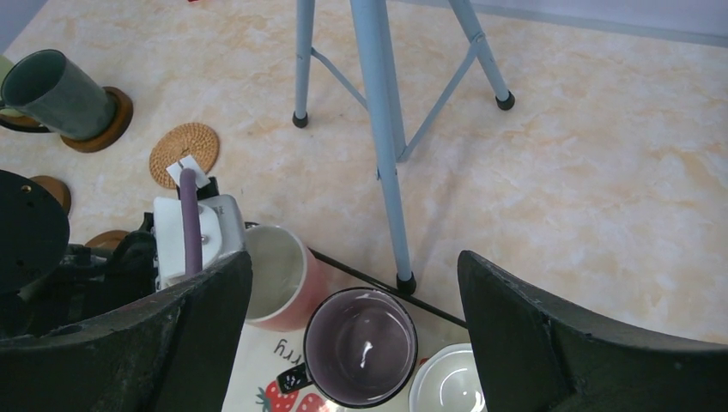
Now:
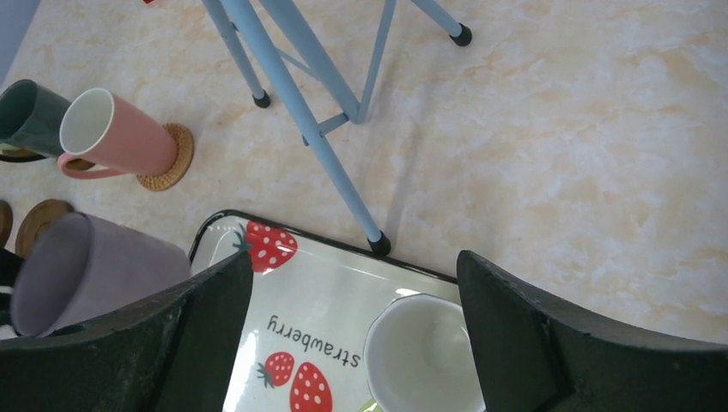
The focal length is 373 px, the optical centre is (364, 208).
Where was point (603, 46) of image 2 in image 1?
[630, 137]
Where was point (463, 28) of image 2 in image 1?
[509, 95]
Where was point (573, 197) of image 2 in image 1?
[594, 269]
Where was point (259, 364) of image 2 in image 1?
[260, 388]
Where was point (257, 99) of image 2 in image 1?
[298, 118]
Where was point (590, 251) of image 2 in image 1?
hidden
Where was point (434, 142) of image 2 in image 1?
[468, 194]
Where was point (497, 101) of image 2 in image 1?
[531, 167]
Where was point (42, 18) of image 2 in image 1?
out of view
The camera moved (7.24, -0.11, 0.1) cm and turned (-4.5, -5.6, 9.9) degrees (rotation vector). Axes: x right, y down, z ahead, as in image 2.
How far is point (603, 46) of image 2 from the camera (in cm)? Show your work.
Match in image 1: (630, 137)
Lens distortion: small
With the camera's turn undone = (630, 137) rotated by (4.5, 5.6, -9.9) degrees = (676, 46)
Disparity in x = 676 − 603 = 73 px
Pixels from centre = 676 − 364 = 312 px
Depth = (focal length × move right − pixels from centre × move ahead) / disparity = (373 × 7.24 − 312 × 0.1) / 73 = (2700.52 − 31.2) / 73 = 2669.32 / 73 = 36.6 cm
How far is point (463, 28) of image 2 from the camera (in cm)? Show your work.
Match in image 1: (509, 95)
Lens distortion: small
With the camera's turn undone = (509, 95) rotated by (4.5, 5.6, -9.9) degrees = (532, 28)
Disparity in x = 532 − 463 = 69 px
Pixels from centre = 532 − 364 = 168 px
Depth = (focal length × move right − pixels from centre × move ahead) / disparity = (373 × 7.24 − 168 × 0.1) / 69 = (2700.52 − 16.8) / 69 = 2683.72 / 69 = 38.9 cm
